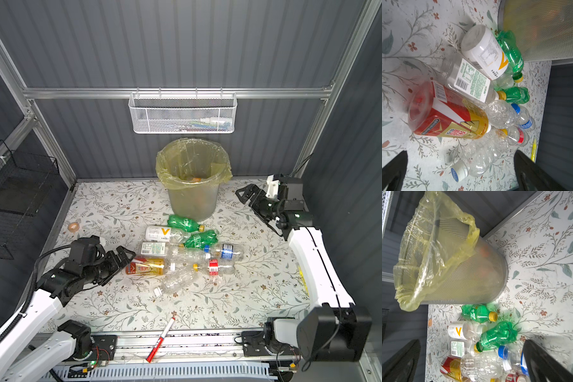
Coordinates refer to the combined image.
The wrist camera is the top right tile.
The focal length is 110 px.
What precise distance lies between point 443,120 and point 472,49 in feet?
0.43

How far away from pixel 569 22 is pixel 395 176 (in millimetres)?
363

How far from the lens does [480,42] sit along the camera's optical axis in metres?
0.19

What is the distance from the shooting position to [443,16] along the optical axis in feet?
0.67

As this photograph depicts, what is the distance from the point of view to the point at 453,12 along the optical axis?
0.22 metres

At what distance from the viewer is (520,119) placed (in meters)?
0.39

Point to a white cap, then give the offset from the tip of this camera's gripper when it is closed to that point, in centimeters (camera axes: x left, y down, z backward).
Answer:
(461,171), offset (1.6, 8.5, -11.0)

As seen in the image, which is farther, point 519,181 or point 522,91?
point 522,91

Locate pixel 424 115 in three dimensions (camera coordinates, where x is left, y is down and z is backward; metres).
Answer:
(0.065, 0.023, -0.122)

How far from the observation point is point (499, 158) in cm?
39.6

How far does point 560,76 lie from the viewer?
31.73 inches

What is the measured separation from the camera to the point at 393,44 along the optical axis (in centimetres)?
14.4

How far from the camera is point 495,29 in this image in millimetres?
329

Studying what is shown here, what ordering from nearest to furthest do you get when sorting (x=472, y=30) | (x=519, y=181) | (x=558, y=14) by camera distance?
(x=519, y=181) < (x=472, y=30) < (x=558, y=14)

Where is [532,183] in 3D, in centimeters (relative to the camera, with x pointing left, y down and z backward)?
(-3.5, 5.5, -7.9)

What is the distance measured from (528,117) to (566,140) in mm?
457

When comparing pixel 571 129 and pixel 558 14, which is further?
pixel 571 129

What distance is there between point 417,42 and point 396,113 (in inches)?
4.55
